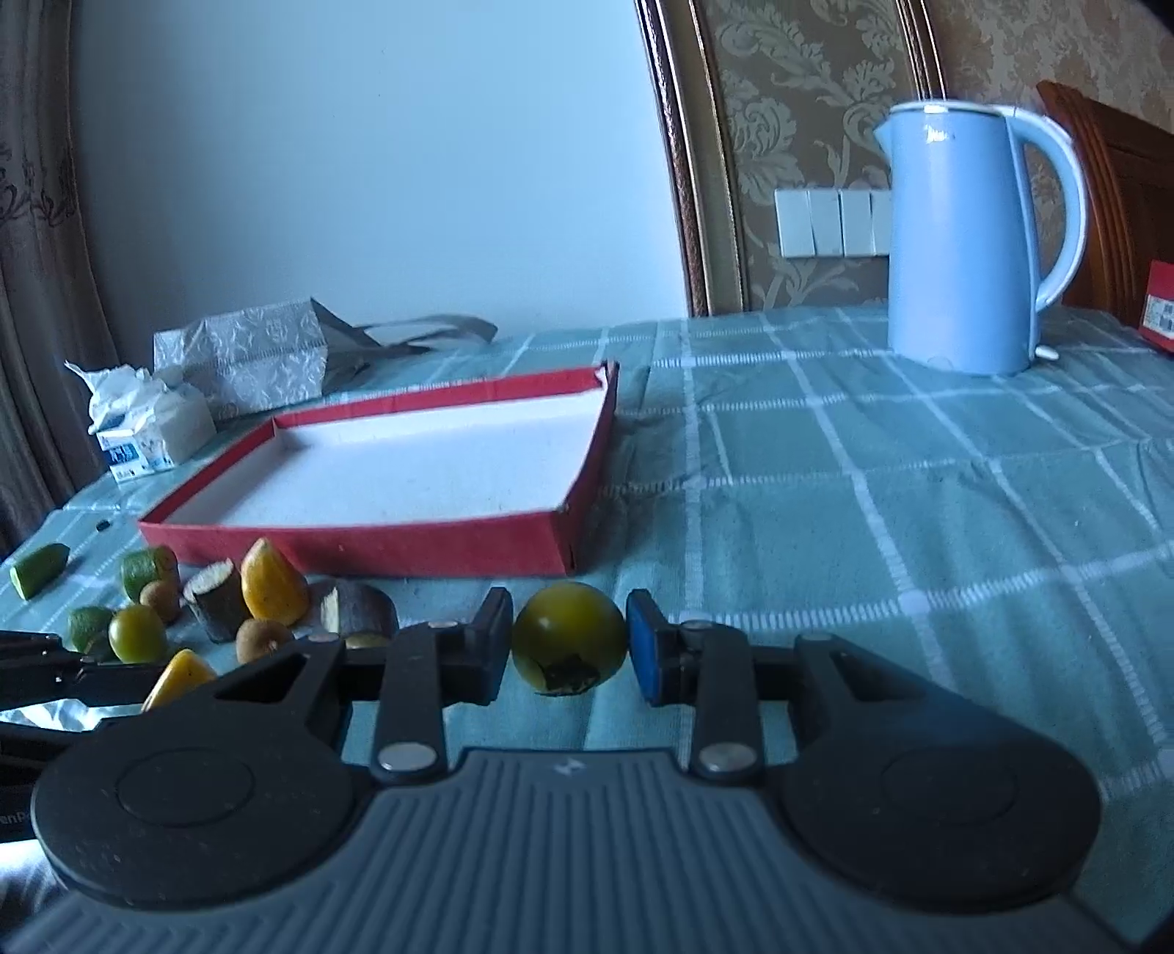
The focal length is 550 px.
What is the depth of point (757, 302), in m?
0.67
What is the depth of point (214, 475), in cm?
38.3
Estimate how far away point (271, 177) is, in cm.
76.1
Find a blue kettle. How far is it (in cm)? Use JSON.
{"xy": [968, 296], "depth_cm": 34.4}
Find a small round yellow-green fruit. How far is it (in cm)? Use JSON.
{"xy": [569, 643], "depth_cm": 11.9}
